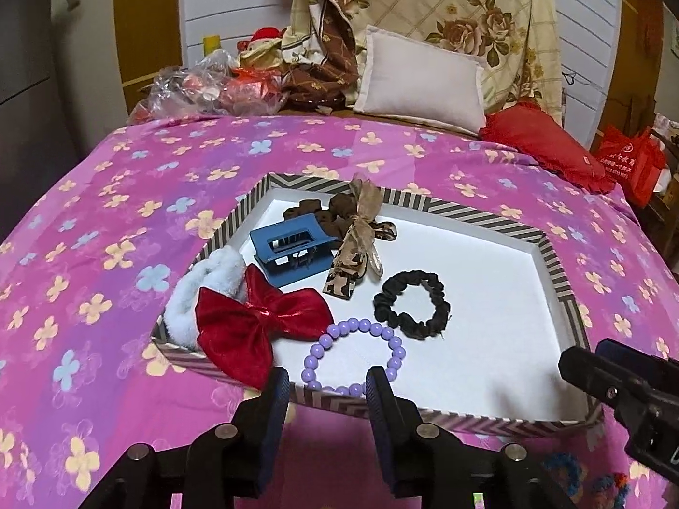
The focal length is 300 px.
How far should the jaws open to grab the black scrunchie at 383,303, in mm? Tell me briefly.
The physical width of the black scrunchie at 383,303 comes out to 62 mm.

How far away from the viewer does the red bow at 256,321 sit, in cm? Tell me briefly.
Along the camera's viewing axis, the red bow at 256,321 is 17.8 cm out.

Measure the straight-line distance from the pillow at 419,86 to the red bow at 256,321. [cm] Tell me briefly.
The 3D distance between the pillow at 419,86 and the red bow at 256,321 comes to 86.3 cm.

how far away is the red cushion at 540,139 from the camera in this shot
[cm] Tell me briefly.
The distance from the camera to the red cushion at 540,139 is 54.8 cm.

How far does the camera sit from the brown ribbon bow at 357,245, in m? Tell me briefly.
The brown ribbon bow at 357,245 has a depth from the camera of 0.238 m.

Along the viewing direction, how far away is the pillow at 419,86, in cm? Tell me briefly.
The pillow at 419,86 has a depth from the camera of 67.4 cm.

